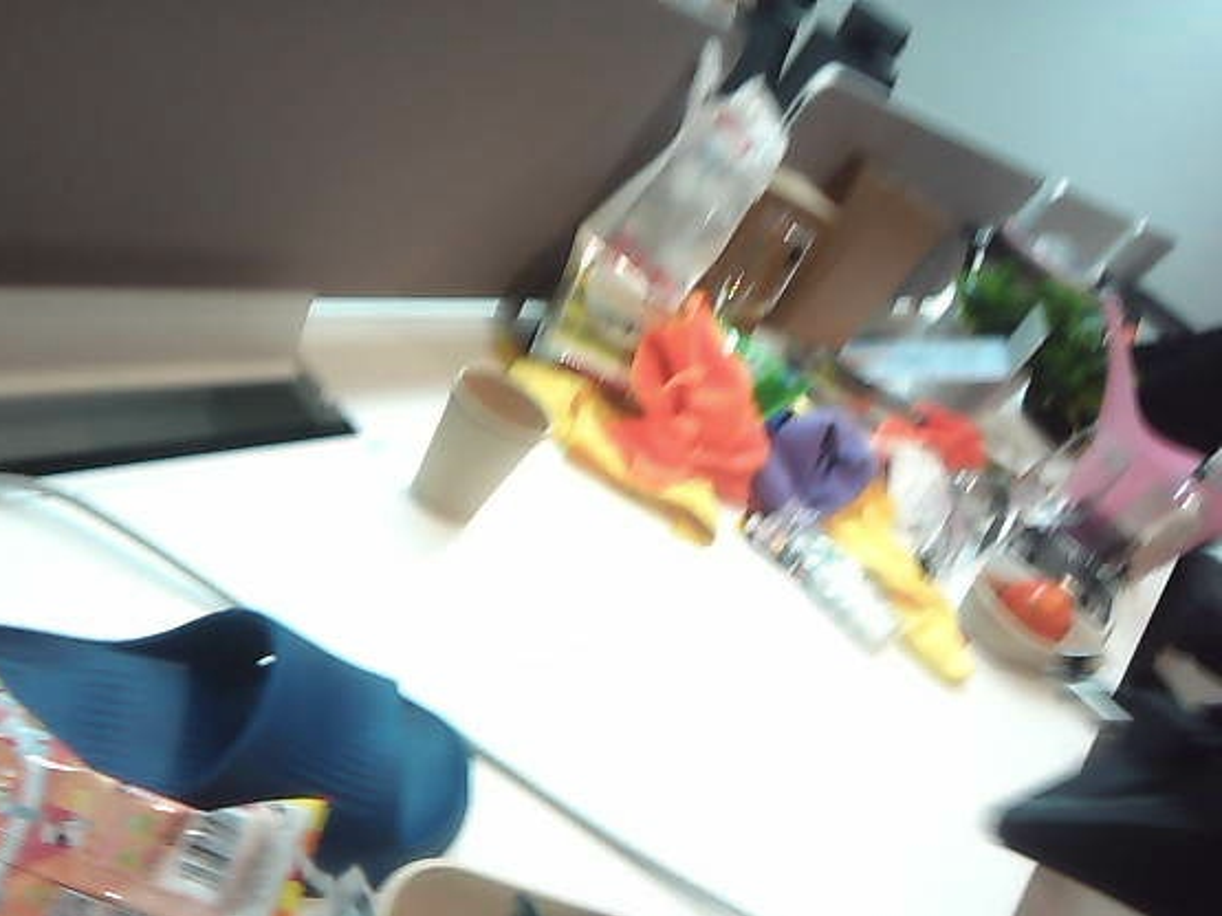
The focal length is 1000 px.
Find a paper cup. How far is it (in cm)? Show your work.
Position in the image: (489, 428)
Endpoints: (416, 500), (516, 386)
Size in pixels = √((516 - 416)² + (500 - 386)²) = 152 px
Actual size ≈ 11.1 cm
Distance from the camera = focal length · actual size / size in pixels = 1000 · 11.1 / 152 = 73.0 cm
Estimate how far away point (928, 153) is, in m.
1.420
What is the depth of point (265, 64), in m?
0.610
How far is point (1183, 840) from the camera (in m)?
0.314
